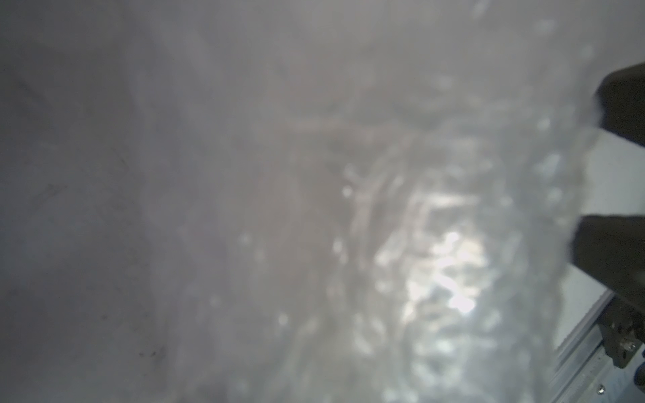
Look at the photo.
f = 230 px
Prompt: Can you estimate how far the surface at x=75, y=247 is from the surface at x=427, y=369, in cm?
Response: 19.2

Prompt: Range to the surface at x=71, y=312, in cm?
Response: 8.2

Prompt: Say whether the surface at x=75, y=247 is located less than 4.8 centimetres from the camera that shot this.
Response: No

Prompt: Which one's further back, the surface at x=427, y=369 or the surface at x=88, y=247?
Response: surface at x=427, y=369

